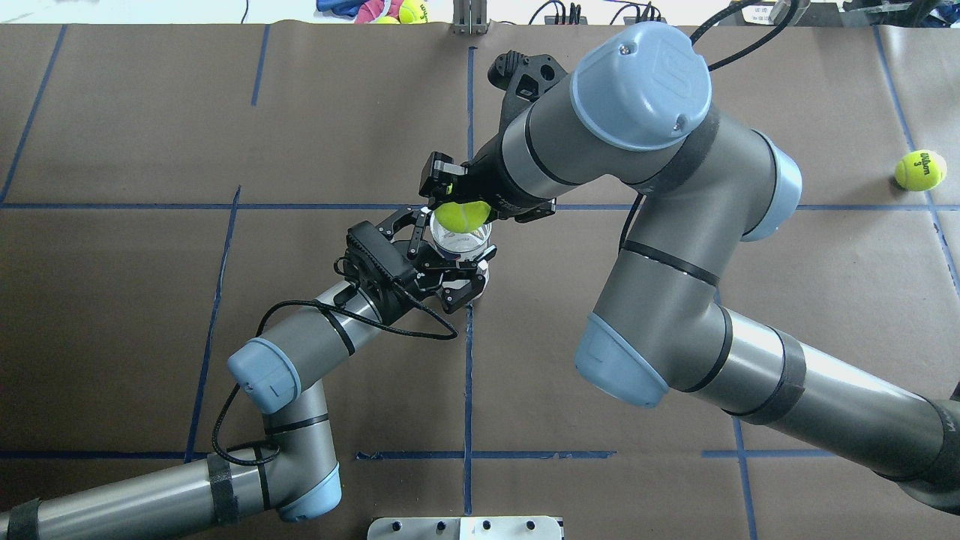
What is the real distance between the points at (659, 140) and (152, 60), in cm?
104.6
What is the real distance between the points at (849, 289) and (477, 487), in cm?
67.3
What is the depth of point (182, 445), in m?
0.759
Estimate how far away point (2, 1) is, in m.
1.171
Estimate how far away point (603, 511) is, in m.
0.731
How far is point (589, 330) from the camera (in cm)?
40.3
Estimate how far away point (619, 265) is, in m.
0.399
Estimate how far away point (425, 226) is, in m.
0.646
